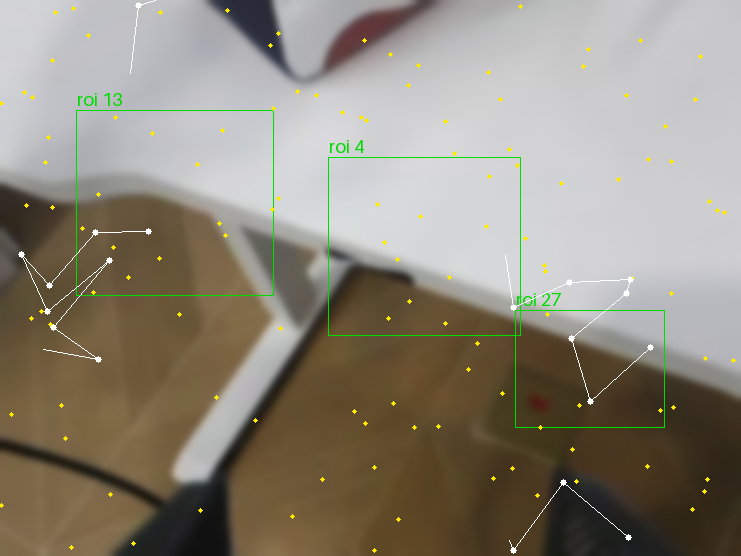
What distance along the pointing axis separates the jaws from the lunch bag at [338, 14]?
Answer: The axial distance from the jaws to the lunch bag at [338, 14] is 35.8 cm.
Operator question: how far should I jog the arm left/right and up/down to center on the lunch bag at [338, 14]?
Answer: To center the lunch bag at [338, 14] on the tool axis, the gripper moves 1.5 cm to the left and 5.5 cm up.
